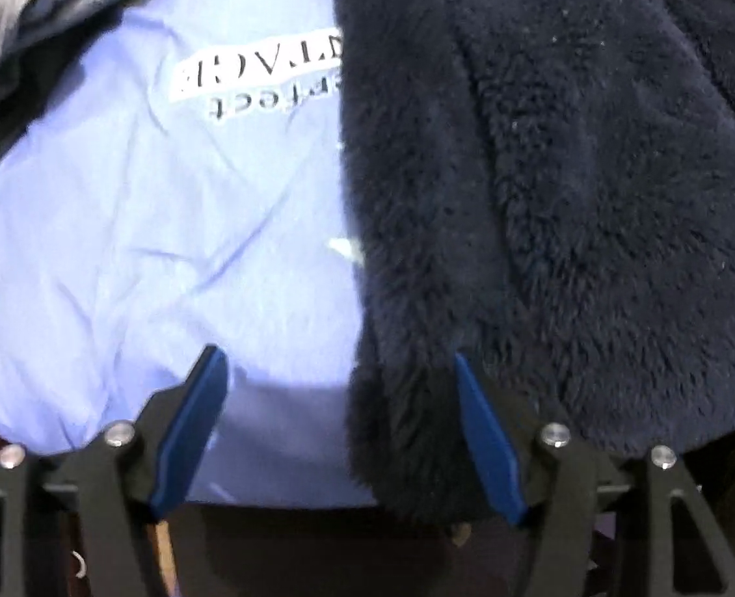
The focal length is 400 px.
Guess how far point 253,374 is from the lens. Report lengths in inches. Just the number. 5.7
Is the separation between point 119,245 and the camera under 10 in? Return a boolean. true
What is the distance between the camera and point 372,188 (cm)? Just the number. 13.4
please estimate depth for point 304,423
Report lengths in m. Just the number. 0.140
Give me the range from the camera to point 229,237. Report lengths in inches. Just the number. 6.5
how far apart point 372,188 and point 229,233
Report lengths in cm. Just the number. 7.0
